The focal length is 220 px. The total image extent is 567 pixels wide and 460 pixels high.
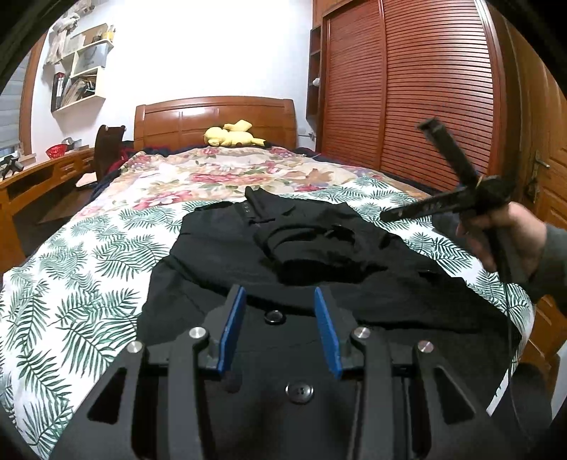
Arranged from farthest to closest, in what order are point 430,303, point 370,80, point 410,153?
point 370,80 > point 410,153 > point 430,303

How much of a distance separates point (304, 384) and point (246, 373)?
0.168 feet

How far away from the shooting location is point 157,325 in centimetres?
17.9

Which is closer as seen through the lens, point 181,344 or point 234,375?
point 181,344

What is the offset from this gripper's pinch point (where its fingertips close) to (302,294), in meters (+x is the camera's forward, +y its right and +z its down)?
(0.138, 0.026, 0.041)

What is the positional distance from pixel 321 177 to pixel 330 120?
0.95 metres

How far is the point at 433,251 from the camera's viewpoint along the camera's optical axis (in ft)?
1.34

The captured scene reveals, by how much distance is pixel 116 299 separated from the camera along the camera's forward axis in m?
0.24

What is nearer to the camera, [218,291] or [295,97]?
[218,291]

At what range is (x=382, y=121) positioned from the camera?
3.412 feet

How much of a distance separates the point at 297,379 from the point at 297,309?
0.315 feet

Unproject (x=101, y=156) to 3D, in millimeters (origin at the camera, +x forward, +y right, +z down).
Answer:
(878, -1045, -457)

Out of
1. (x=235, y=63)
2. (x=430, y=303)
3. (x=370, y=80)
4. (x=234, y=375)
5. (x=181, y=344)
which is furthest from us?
(x=235, y=63)

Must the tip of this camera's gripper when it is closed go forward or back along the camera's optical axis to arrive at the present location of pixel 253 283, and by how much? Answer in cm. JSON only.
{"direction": "forward", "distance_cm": 14.8}

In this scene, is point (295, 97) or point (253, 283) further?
point (295, 97)

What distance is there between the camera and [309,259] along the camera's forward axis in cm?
28.6

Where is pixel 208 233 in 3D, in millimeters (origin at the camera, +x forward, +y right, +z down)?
(403, -140, -3)

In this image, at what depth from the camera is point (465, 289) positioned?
0.779 ft

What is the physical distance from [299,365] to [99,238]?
0.52 meters

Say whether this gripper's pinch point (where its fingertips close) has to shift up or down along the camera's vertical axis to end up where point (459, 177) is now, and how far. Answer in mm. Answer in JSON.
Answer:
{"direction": "up", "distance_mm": 97}

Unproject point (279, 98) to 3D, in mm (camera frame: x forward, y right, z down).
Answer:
(1825, -24, -1344)

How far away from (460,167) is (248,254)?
12.98 inches

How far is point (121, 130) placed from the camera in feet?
3.55

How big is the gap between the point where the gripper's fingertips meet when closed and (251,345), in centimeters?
10.3

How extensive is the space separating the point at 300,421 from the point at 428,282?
263mm

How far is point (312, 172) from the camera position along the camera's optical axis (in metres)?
1.00

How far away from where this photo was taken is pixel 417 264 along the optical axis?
328 mm
